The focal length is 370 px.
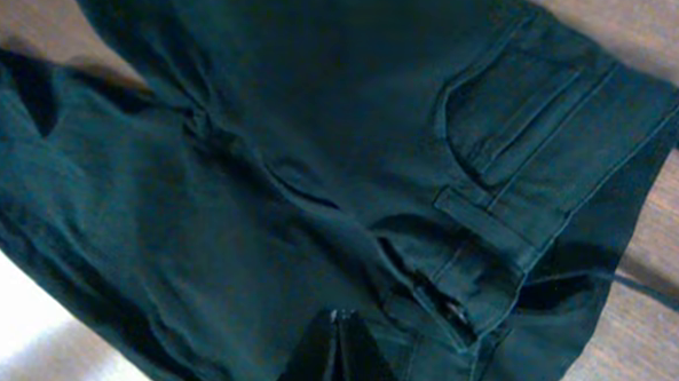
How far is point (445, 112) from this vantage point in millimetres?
244

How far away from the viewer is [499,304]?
0.194m

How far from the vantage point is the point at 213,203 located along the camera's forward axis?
1.012 feet

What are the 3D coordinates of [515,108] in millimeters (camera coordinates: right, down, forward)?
(109, -51, 230)

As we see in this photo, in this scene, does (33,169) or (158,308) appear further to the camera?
(33,169)

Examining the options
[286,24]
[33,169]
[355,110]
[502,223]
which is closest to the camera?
[502,223]

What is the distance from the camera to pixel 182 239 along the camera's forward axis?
12.39 inches

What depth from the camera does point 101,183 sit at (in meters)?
0.348

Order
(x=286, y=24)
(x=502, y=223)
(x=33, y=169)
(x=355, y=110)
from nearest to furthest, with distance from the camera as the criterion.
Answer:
(x=502, y=223)
(x=355, y=110)
(x=286, y=24)
(x=33, y=169)

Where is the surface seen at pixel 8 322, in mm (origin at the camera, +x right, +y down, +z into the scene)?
(-345, 137, 379)

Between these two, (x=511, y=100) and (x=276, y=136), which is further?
(x=276, y=136)

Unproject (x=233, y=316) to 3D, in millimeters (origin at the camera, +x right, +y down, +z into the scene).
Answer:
(-85, 100, 293)

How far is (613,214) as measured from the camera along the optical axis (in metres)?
0.226

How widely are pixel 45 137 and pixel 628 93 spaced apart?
48.4 centimetres

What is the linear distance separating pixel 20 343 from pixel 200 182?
10.66 inches

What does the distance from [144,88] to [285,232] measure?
0.206 metres

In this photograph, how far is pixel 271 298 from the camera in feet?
0.929

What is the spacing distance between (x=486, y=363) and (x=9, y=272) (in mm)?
469

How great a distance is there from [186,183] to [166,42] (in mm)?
126

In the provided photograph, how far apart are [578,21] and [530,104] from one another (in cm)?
7.8

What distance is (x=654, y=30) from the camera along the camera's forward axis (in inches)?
9.31

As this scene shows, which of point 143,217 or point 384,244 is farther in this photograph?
point 143,217

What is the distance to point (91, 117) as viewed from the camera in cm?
35.0
